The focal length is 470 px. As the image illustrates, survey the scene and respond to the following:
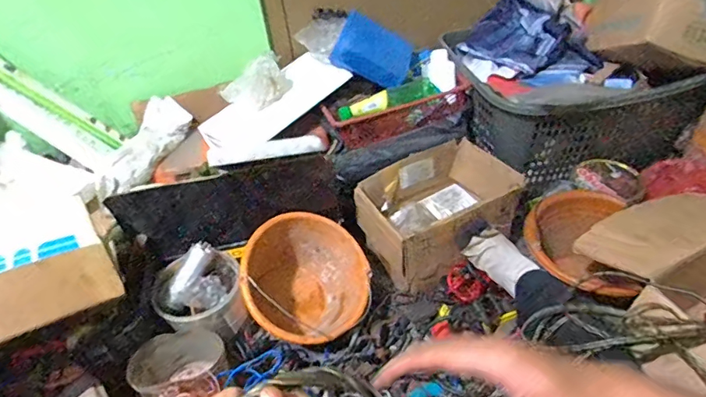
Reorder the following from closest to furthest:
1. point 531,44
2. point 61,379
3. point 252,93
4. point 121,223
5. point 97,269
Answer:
point 97,269 < point 61,379 < point 121,223 < point 252,93 < point 531,44

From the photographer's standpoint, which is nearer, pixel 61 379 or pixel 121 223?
pixel 61 379

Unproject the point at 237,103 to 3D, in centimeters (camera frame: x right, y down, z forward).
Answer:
(-25.4, -20.8, 103.6)

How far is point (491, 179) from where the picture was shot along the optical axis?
3.519ft

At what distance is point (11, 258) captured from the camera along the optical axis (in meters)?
0.683

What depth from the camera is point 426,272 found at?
95.3 cm

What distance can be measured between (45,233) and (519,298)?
809mm

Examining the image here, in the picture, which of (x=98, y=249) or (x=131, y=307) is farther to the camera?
(x=131, y=307)

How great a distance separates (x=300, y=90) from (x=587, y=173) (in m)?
0.661

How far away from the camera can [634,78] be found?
1.041m

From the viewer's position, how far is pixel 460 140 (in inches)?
42.15

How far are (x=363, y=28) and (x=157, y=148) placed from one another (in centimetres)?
52.6

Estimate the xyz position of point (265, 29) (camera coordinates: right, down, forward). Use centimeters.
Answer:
(-20.7, -39.9, 111.3)

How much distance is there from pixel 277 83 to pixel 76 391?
689mm

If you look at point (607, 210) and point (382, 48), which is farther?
point (382, 48)

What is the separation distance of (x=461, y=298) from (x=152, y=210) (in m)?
0.626

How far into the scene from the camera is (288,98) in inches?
42.02

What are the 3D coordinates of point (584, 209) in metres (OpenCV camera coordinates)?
(0.465, 0.021, 0.951)

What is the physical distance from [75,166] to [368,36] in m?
0.707

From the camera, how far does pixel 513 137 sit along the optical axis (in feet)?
3.489

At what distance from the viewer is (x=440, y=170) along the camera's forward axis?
1.091 meters

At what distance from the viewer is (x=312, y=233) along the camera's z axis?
1.017 m

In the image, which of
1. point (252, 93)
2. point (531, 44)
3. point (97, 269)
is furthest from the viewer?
point (531, 44)
